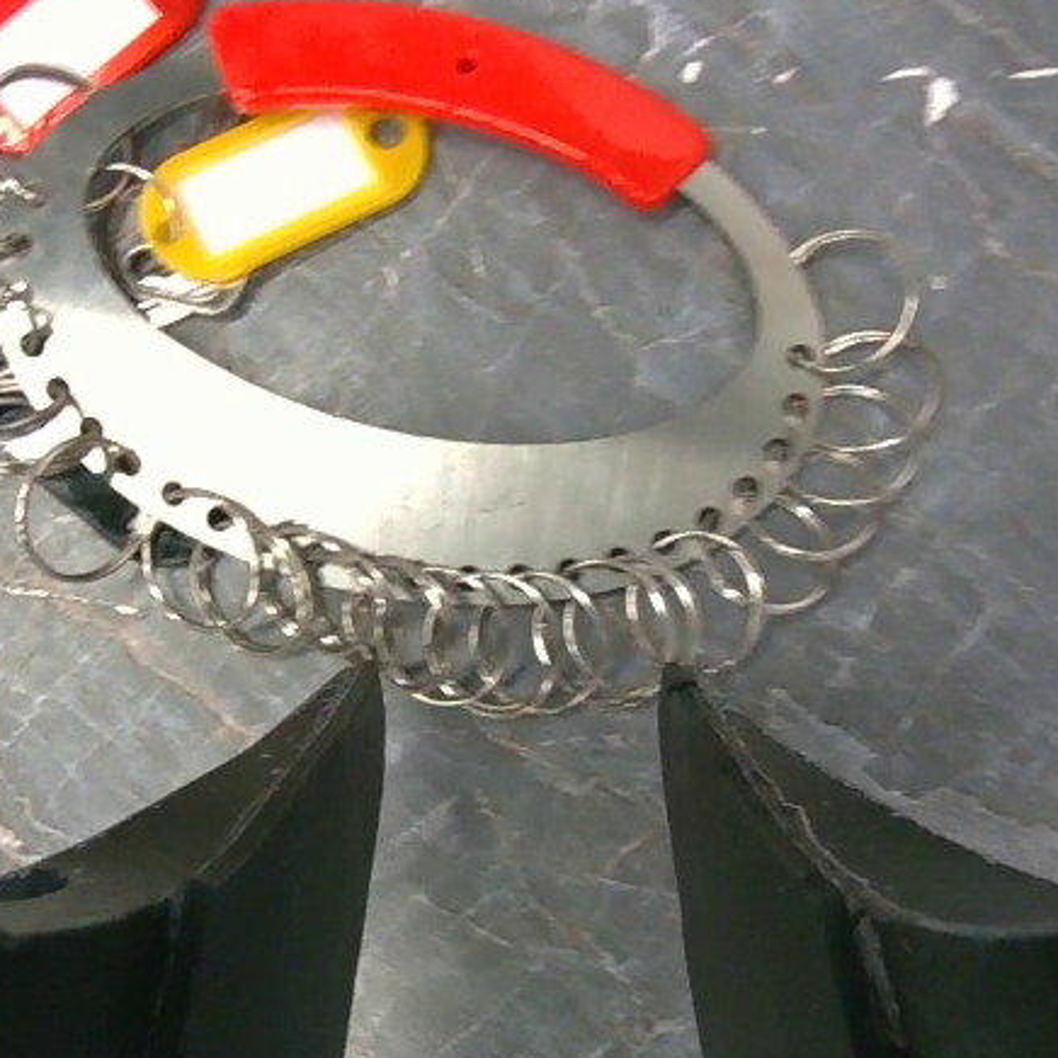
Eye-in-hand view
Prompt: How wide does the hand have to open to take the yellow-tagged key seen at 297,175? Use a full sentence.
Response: From the image, the width of the yellow-tagged key seen at 297,175 is estimated at 22 mm.

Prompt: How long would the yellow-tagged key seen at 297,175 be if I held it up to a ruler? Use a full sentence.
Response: The longest visible dimension of the yellow-tagged key seen at 297,175 is 48 mm.

